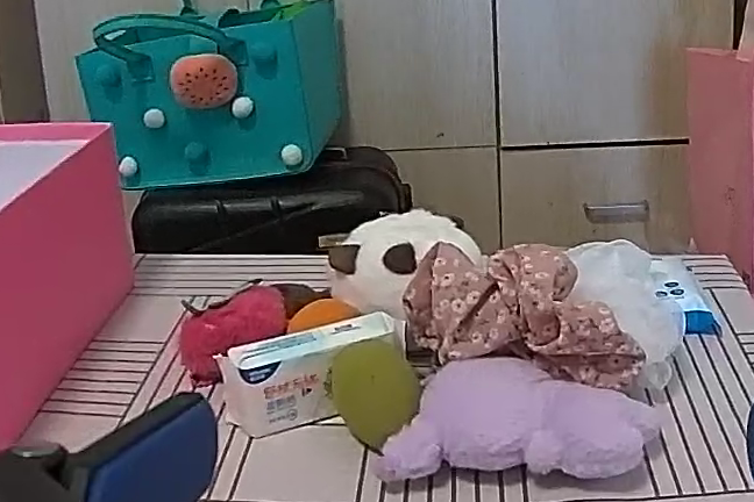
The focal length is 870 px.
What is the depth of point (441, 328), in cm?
39.8
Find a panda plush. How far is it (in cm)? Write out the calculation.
Pixel: (375, 260)
Endpoints: (341, 300), (452, 219)
Apparent span = sqrt((452 - 341)**2 + (300 - 219)**2) = 137 px
True span ~ 7.2 cm
Distance = focal length * true span / apparent span = 870 * 7.2 / 137 = 45.7 cm
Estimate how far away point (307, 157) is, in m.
1.096
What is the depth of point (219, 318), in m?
0.434
